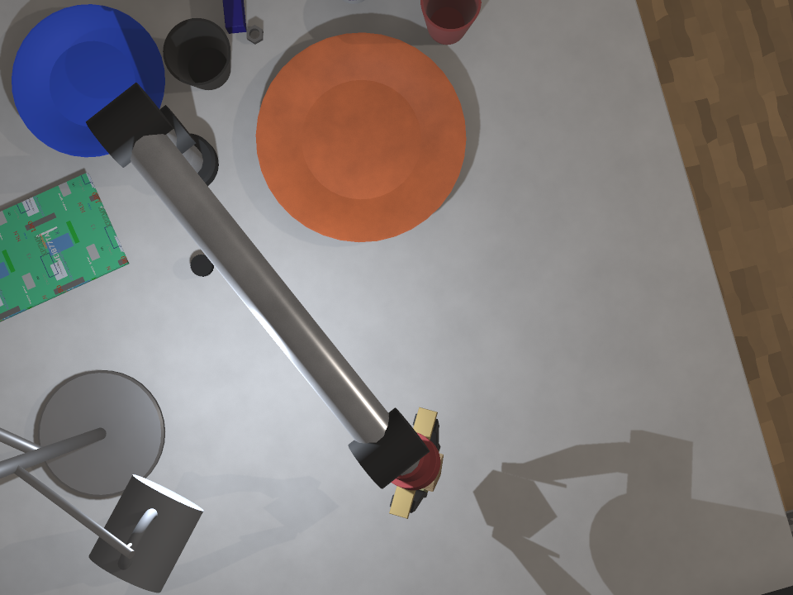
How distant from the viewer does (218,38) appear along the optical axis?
55.97 inches

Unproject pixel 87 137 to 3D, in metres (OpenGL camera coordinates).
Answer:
(-0.380, 0.196, -1.460)

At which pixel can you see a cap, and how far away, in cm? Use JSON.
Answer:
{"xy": [201, 265], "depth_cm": 145.0}

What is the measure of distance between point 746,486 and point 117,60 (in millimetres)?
934

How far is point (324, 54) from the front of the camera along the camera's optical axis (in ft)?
4.774

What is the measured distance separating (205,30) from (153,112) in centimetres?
41.3

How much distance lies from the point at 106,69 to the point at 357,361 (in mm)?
474

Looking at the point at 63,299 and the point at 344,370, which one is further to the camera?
the point at 63,299

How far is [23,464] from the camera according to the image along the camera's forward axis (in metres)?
1.126

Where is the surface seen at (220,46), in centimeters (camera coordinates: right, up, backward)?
(-21.5, 30.5, -144.9)

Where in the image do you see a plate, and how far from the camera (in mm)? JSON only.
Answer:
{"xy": [82, 73], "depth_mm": 1468}

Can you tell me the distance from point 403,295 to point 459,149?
190 mm

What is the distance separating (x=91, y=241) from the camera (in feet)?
4.782

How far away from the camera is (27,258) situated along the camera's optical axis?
57.37 inches

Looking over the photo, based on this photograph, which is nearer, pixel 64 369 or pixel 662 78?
pixel 64 369

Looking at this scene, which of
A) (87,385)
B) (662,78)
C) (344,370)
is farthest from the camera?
(662,78)

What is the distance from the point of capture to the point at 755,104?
2138 millimetres

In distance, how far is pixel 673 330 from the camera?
1464 mm

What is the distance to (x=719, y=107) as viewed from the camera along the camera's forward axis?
2137 millimetres
